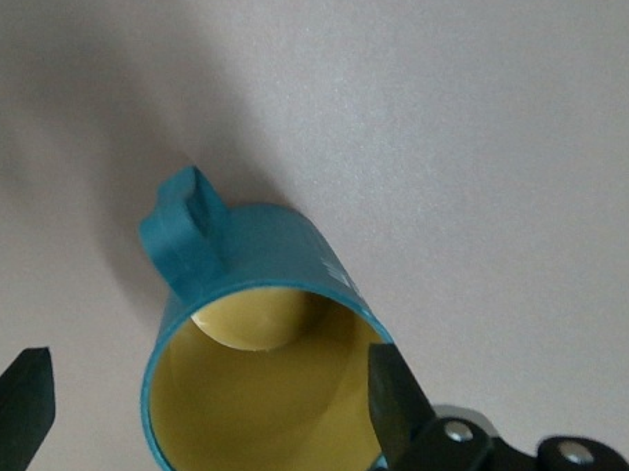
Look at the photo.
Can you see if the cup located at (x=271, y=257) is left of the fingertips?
Nope
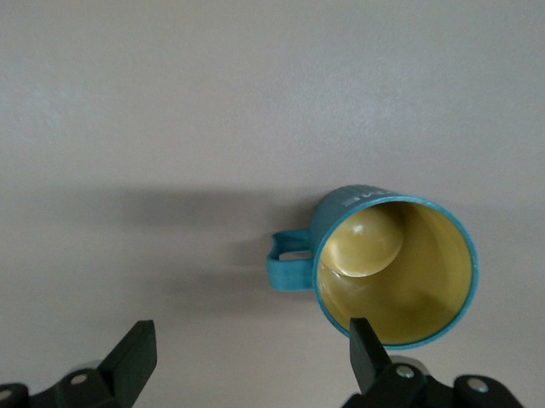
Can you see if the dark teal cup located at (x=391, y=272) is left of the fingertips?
Nope
